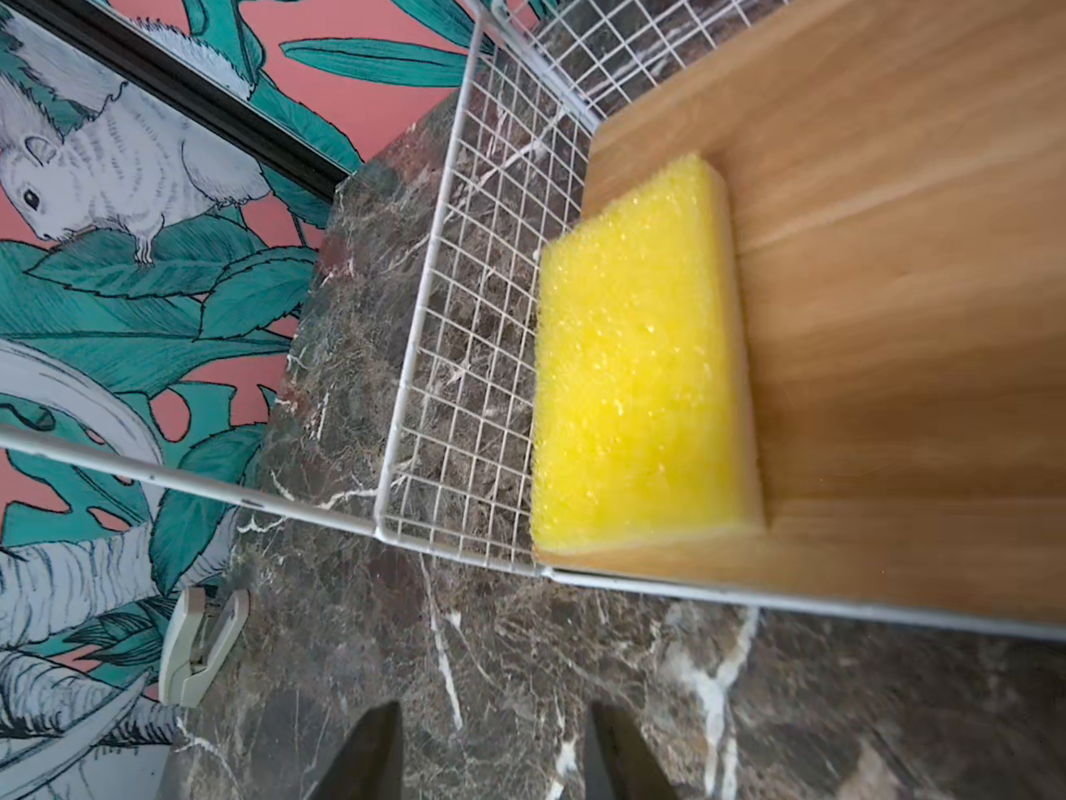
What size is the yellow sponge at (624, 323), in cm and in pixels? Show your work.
Actual size ~ 11.5 cm
Edges: (611, 204), (650, 542)
Size in the image = sqrt((650 - 611)**2 + (542 - 204)**2) = 340 px
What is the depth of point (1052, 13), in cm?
13.3
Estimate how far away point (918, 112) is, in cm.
14.9
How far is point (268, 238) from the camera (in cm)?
60.9
